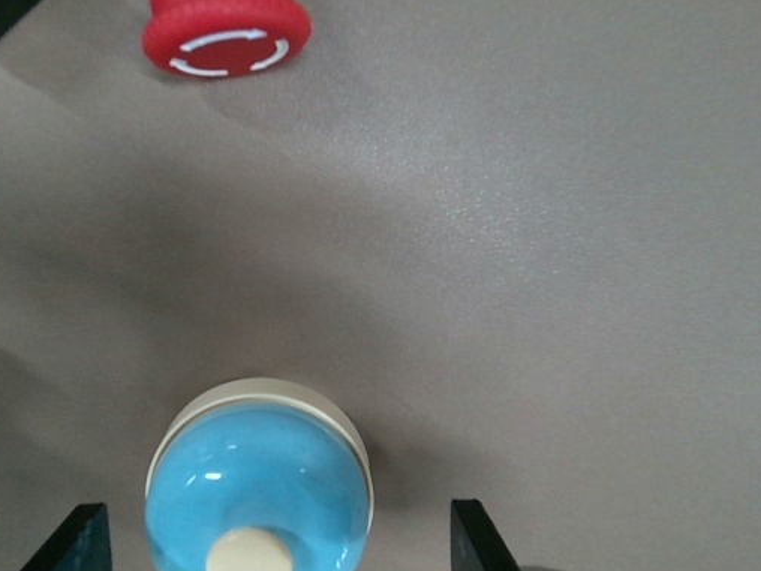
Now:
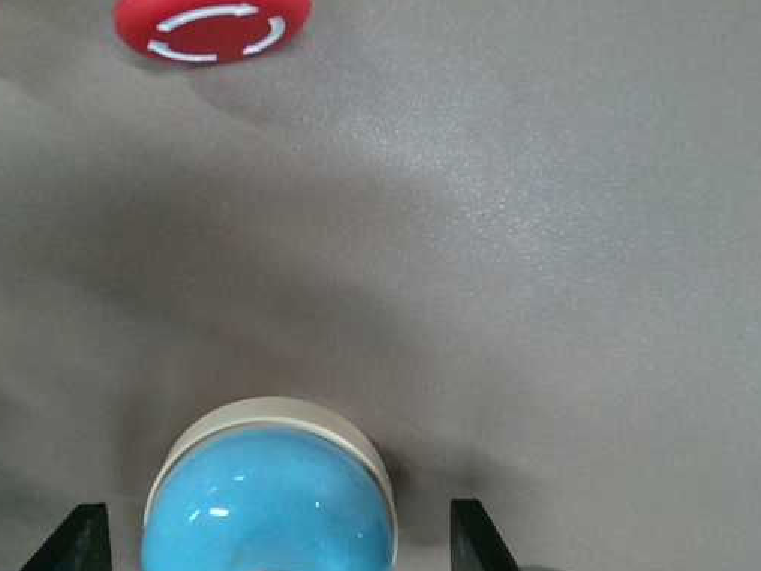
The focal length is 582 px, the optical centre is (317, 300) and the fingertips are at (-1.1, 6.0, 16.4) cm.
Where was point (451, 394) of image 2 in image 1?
[430, 374]
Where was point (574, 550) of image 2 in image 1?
[540, 518]
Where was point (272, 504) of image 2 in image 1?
[260, 469]
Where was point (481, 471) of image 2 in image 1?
[453, 446]
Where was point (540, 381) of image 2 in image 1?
[511, 361]
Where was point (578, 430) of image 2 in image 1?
[545, 407]
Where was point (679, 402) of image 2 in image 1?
[634, 380]
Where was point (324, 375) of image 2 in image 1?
[310, 358]
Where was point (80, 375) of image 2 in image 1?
[98, 354]
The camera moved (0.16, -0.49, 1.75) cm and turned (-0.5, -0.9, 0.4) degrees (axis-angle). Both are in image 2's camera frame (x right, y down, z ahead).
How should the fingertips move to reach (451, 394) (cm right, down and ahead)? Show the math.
In image 1: (430, 374)
Lens distortion: small
Corrected for the turn = (430, 374) rotated by (0.5, 0.9, -0.4) degrees = (440, 368)
Shift in y = 368 - 394 = -26 px
Pixels from centre = 368 - 300 = 68 px
Depth = (focal length * move down - pixels from centre * move ahead) / shift = (582 * (-0.49) - 68 * 1.75) / (-26) = (-285.18 - 119) / (-26) = -404.18 / (-26) = 15.5 cm
Right of the camera = (x - centre x) * depth / focal length = (451 - 317) * 15.5 / 582 = 3.6 cm
Down from the camera = (y - centre y) * depth / focal length = (394 - 300) * 15.5 / 582 = 2.5 cm
From the fingertips = (right, down, depth) - fingertips = (3.6, 2.5, 15.5) - (-1.1, 6.0, 16.4) = (4.7, -3.5, -0.9) cm
Between the fingers? no
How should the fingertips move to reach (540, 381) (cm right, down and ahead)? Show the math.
In image 1: (511, 361)
Lens distortion: small
Corrected for the turn = (511, 361) rotated by (0.5, 0.9, -0.4) degrees = (521, 355)
Shift in y = 355 - 381 = -26 px
Pixels from centre = 355 - 300 = 55 px
Depth = (focal length * move down - pixels from centre * move ahead) / shift = (582 * (-0.49) - 55 * 1.75) / (-26) = (-285.18 - 96.25) / (-26) = -381.43 / (-26) = 14.7 cm
Right of the camera = (x - centre x) * depth / focal length = (540 - 317) * 14.7 / 582 = 5.6 cm
Down from the camera = (y - centre y) * depth / focal length = (381 - 300) * 14.7 / 582 = 2.0 cm
From the fingertips = (right, down, depth) - fingertips = (5.6, 2.0, 14.7) - (-1.1, 6.0, 16.4) = (6.7, -4.0, -1.7) cm
Between the fingers? no
